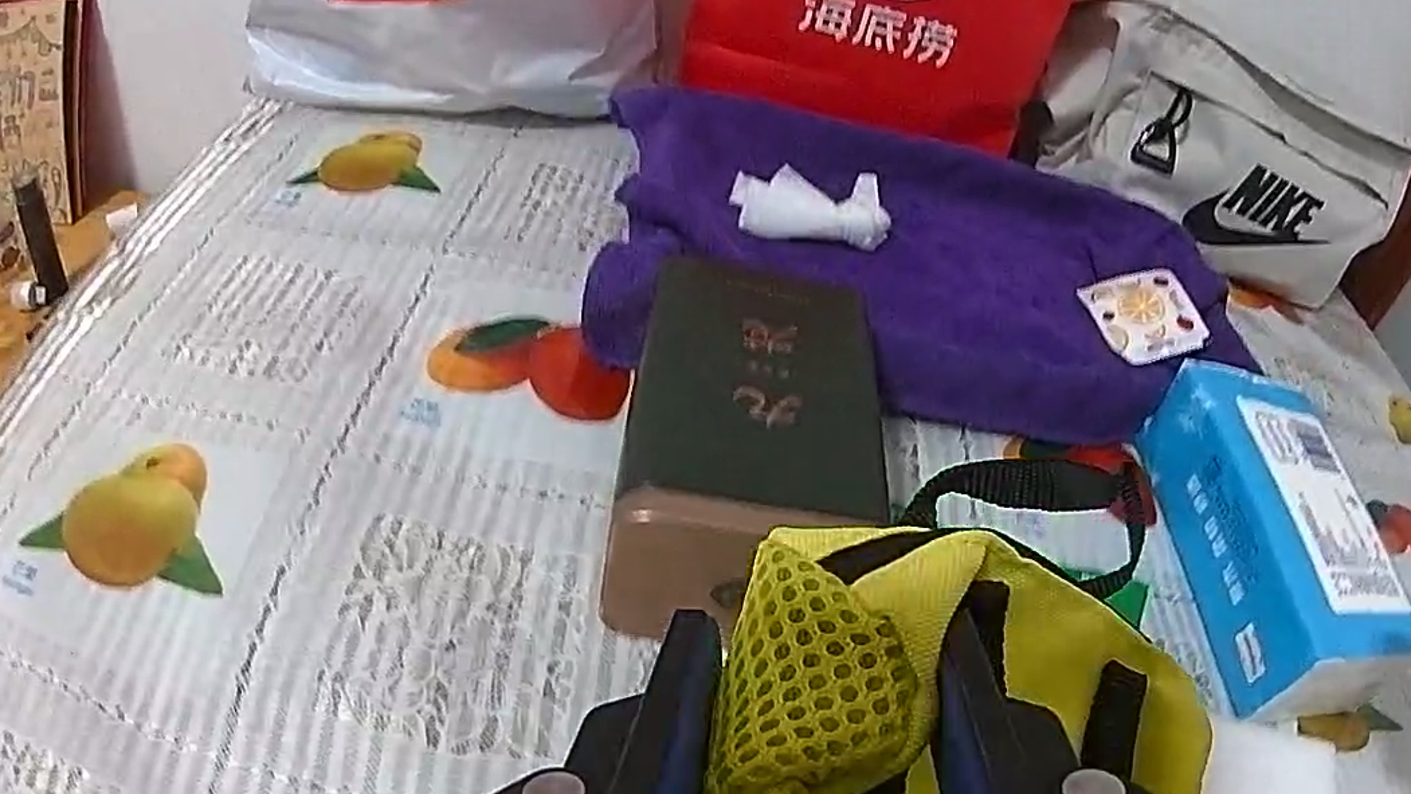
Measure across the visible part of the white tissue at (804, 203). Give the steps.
True size ≈ 8.5 cm
Opposite edges: (731, 195), (888, 214)
Size in the image = sqrt((888 - 731)^2 + (214 - 195)^2) = 158 px
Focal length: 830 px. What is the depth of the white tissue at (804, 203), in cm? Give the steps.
Depth = focal length * true size / size in the image = 830 * 8.5 / 158 = 44.7 cm
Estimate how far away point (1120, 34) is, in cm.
48.8
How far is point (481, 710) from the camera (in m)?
0.217
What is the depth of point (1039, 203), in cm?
51.7
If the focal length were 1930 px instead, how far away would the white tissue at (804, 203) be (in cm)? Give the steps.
Depth = focal length * true size / size in the image = 1930 * 8.5 / 158 = 103.8 cm
